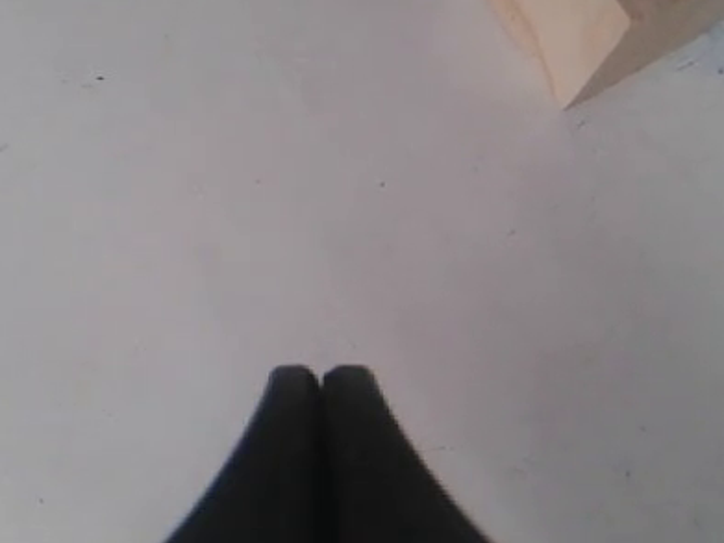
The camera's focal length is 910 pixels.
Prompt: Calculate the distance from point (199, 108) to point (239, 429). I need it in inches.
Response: 3.9

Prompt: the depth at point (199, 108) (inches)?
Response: 11.2

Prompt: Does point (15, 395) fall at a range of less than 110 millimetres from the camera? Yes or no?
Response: No

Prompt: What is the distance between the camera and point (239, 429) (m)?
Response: 0.264

